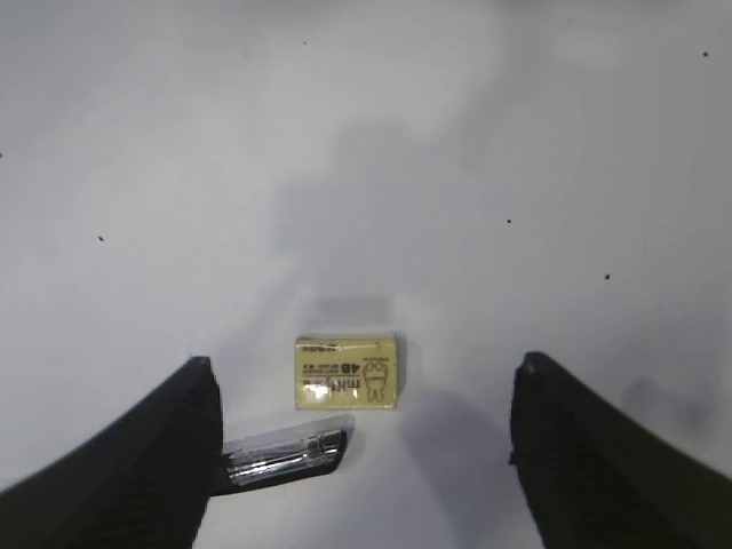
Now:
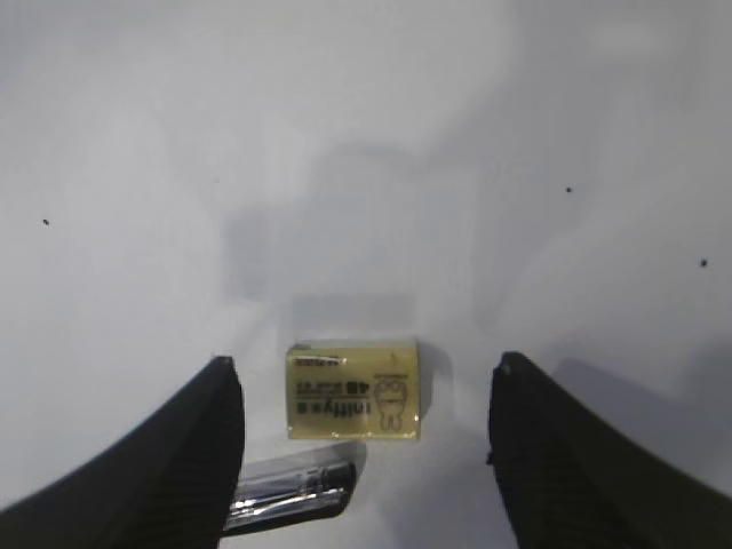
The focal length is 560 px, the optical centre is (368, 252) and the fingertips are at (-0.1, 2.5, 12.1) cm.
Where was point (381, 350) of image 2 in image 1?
[368, 340]
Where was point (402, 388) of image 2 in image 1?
[384, 368]
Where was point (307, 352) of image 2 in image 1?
[311, 342]
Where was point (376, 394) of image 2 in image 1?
[364, 373]
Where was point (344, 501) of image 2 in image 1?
[338, 460]
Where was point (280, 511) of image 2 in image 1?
[288, 469]
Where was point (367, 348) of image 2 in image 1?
[357, 338]
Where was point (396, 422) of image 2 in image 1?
[379, 395]
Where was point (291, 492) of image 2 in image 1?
[296, 453]
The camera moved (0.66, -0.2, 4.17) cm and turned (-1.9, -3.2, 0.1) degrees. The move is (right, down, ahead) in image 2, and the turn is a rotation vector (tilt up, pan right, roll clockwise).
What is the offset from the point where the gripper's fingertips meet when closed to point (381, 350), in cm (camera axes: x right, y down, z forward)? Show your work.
Same point in image 1: (368, 340)
Lens distortion: small
With the camera's turn undone = (368, 340) rotated by (1.9, 3.2, -0.1) degrees = (399, 321)
Parallax in y = 321 - 350 = -29 px
Pixels from centre = 321 - 252 = 69 px
Depth = (focal length * move down - pixels from centre * move ahead) / parallax = (560 * (-0.2) - 69 * 4.17) / (-29) = (-112 - 287.73) / (-29) = -399.73 / (-29) = 13.8 cm
Right of the camera = (x - centre x) * depth / focal length = (381 - 368) * 13.8 / 560 = 0.3 cm
Down from the camera = (y - centre y) * depth / focal length = (350 - 252) * 13.8 / 560 = 2.4 cm
Offset = (right, down, depth) - fingertips = (0.3, 2.4, 13.8) - (-0.1, 2.5, 12.1) = (0.4, -0.1, 1.7) cm
Between the fingers? no
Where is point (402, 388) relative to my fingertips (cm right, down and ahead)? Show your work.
Same point in image 1: (384, 368)
Lens distortion: small
With the camera's turn undone = (384, 368) rotated by (1.9, 3.2, -0.1) degrees = (415, 349)
Parallax in y = 349 - 388 = -39 px
Pixels from centre = 349 - 252 = 97 px
Depth = (focal length * move down - pixels from centre * move ahead) / parallax = (560 * (-0.2) - 97 * 4.17) / (-39) = (-112 - 404.49) / (-39) = -516.49 / (-39) = 13.2 cm
Right of the camera = (x - centre x) * depth / focal length = (402 - 368) * 13.2 / 560 = 0.8 cm
Down from the camera = (y - centre y) * depth / focal length = (388 - 252) * 13.2 / 560 = 3.2 cm
Offset = (right, down, depth) - fingertips = (0.8, 3.2, 13.2) - (-0.1, 2.5, 12.1) = (0.9, 0.7, 1.1) cm
Between the fingers? maybe
